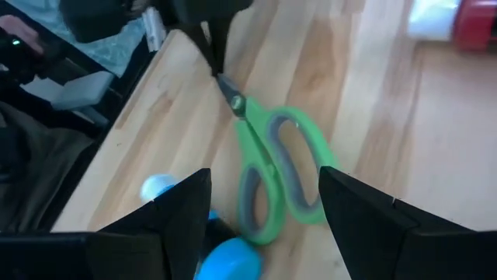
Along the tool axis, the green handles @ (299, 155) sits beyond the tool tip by 5.2 centimetres.
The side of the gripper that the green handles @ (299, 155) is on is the right.
